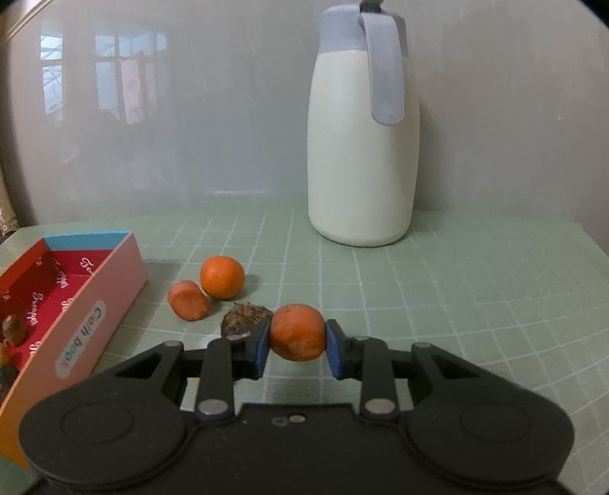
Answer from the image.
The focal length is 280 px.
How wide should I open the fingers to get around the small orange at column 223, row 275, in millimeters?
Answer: 39
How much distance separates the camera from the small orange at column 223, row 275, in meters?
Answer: 0.231
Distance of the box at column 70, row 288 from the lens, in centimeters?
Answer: 25.5
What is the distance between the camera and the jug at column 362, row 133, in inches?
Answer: 9.5
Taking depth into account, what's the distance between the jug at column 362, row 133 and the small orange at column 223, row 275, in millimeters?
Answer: 181
